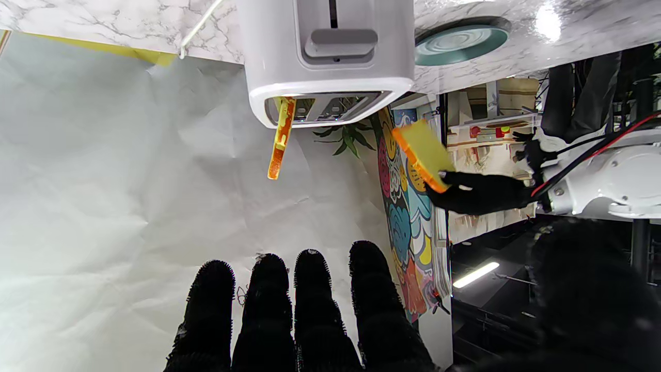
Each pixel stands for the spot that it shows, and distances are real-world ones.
The direct distance between the spot at pixel (33, 103) and the spot at pixel (409, 43) works out to twenty-nine inches.
The distance from the camera to the spot at pixel (427, 50) is twenty-two inches.
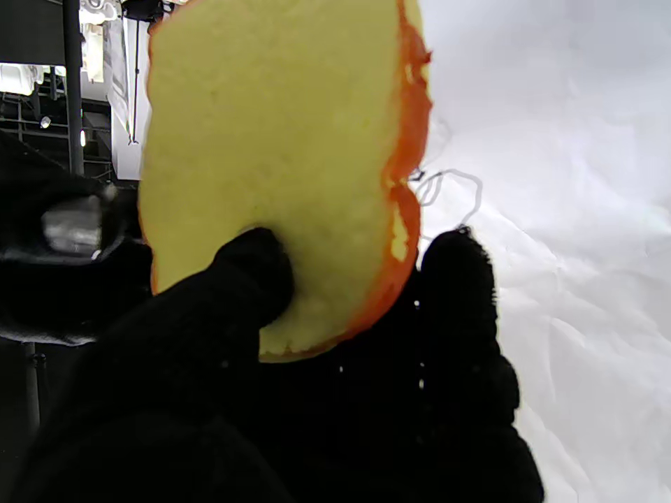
The direct distance between the spot at pixel (578, 112) and the spot at pixel (665, 321) works out to thirteen inches.
The distance from the camera to the spot at pixel (665, 321) is twenty-four inches.
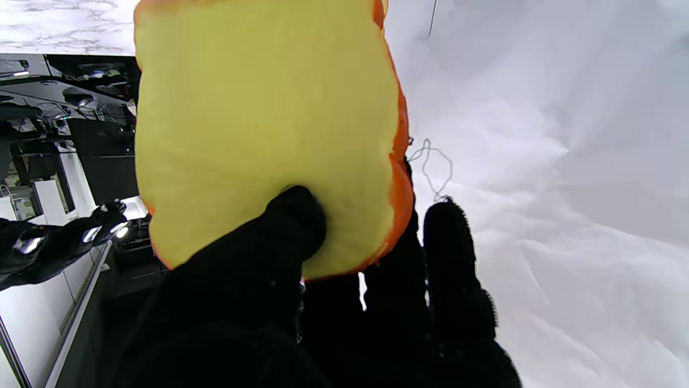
The direct distance between the spot at pixel (676, 114) and the spot at pixel (639, 249) works out to nine inches.
The distance from the camera to the spot at pixel (676, 114) is eighteen inches.
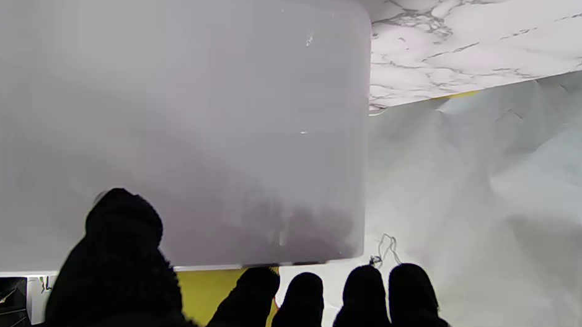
The direct distance between the spot at pixel (250, 82) and the spot at pixel (361, 198) works out to three inches.
The distance from the camera to the spot at pixel (250, 82) is six inches.
